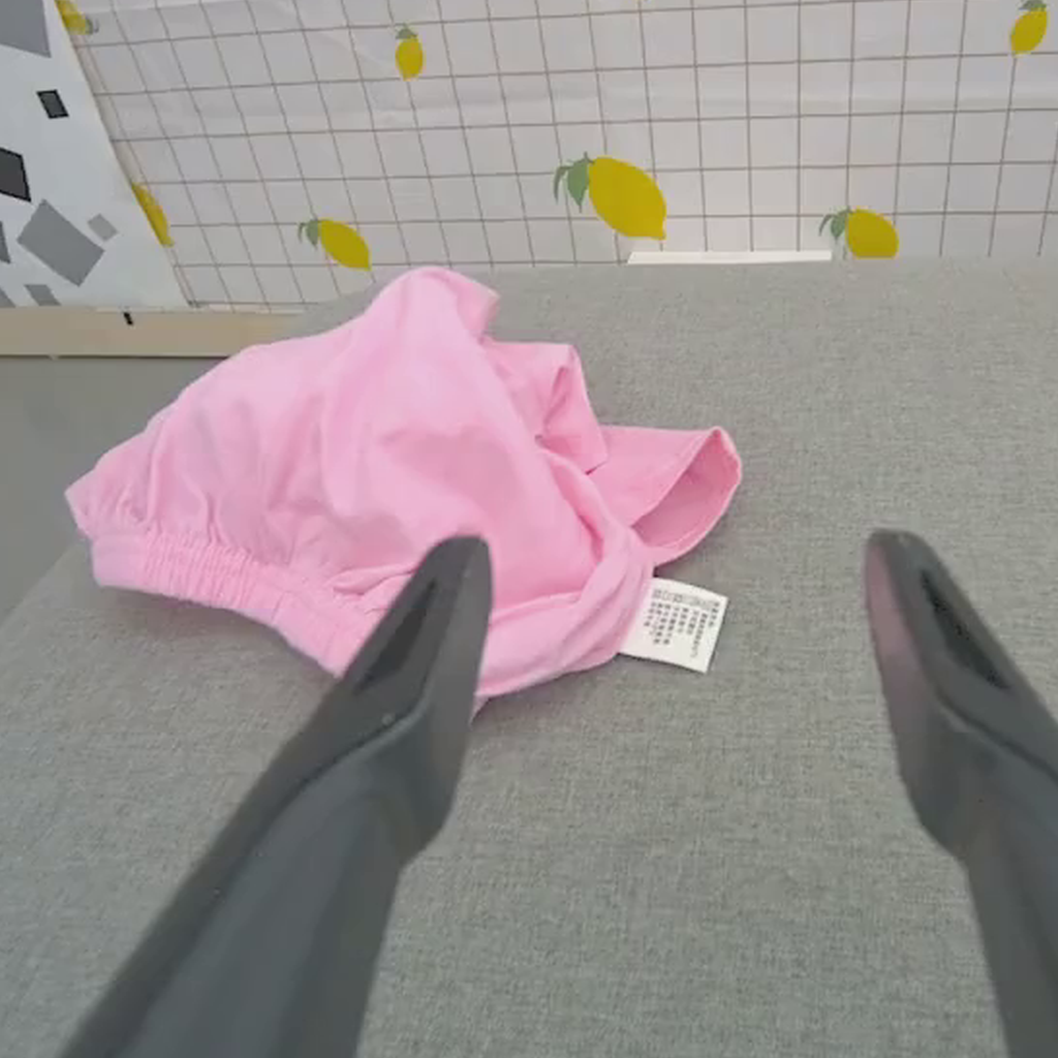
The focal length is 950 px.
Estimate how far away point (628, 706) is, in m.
0.267
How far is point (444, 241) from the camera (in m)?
1.062
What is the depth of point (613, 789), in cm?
24.9
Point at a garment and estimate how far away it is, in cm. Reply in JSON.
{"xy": [380, 436], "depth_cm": 27.4}
